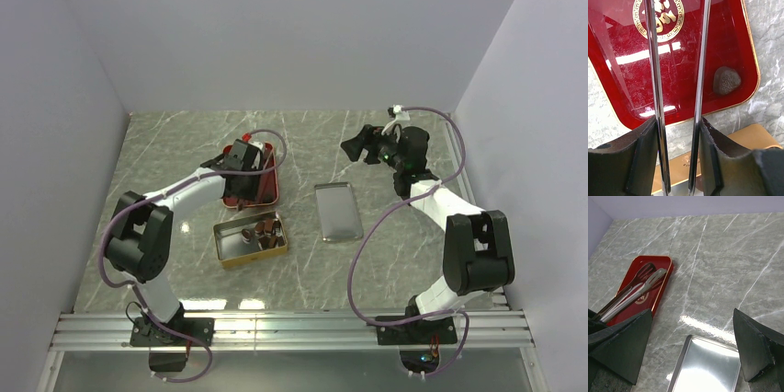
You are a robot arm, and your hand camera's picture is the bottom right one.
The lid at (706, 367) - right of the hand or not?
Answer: yes
